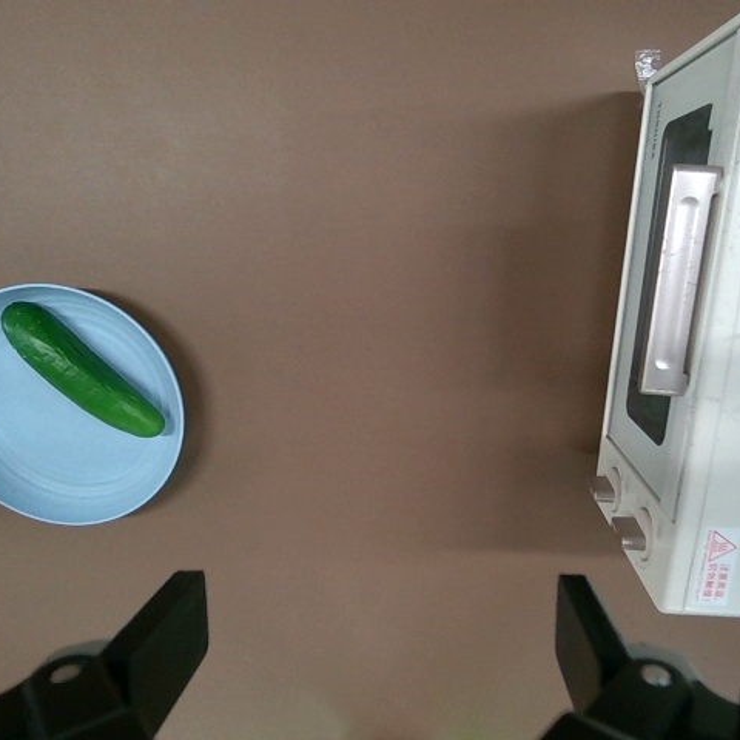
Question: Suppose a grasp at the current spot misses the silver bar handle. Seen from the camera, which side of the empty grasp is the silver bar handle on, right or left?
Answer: right

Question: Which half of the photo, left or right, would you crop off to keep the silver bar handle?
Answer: left

